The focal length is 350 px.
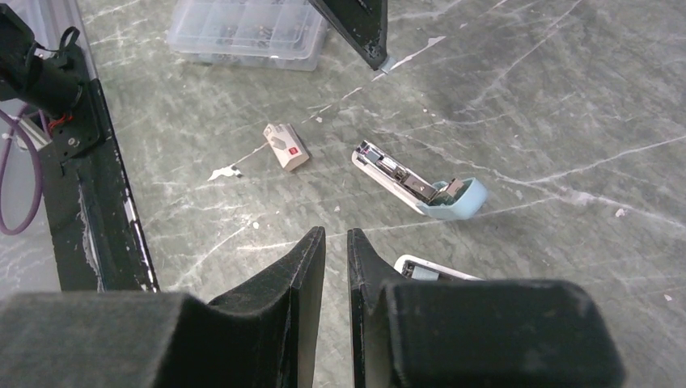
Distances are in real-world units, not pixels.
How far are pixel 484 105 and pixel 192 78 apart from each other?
1.243 ft

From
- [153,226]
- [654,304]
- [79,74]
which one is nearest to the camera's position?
[654,304]

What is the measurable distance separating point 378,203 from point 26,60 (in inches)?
18.09

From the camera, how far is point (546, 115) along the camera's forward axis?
0.357 m

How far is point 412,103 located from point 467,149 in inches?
3.23

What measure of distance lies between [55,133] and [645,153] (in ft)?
2.365

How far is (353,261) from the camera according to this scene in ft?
0.338

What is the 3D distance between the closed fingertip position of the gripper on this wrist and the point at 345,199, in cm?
23.1

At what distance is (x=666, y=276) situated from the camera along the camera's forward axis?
0.296 m

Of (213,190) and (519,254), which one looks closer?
(519,254)

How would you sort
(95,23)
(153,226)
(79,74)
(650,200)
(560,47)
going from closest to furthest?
(650,200) → (560,47) → (153,226) → (79,74) → (95,23)

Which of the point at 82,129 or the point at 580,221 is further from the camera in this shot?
the point at 82,129

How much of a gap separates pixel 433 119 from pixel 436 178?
0.068 metres

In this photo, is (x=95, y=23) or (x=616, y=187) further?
(x=95, y=23)

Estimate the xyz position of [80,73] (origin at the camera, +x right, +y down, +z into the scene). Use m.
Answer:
(-0.404, -0.179, 0.522)

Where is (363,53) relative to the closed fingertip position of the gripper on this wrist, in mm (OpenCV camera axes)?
(16, -122, 111)

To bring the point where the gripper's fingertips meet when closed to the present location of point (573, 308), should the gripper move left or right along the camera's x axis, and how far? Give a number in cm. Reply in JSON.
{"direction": "right", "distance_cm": 2.7}

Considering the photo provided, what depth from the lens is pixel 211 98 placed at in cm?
46.2

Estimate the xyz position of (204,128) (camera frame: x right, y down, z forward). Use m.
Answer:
(-0.186, -0.082, 0.450)

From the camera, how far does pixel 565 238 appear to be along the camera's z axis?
32.1 centimetres

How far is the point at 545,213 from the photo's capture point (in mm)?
331

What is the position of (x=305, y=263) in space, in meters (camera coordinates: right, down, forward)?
(-0.013, 0.020, 0.101)

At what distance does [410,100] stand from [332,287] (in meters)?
0.221

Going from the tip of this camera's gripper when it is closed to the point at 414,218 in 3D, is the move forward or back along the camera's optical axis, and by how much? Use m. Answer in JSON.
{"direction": "forward", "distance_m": 0.208}

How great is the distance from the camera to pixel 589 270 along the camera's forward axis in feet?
1.016

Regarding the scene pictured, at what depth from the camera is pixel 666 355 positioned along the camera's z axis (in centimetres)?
28.1

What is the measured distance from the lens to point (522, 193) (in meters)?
0.341
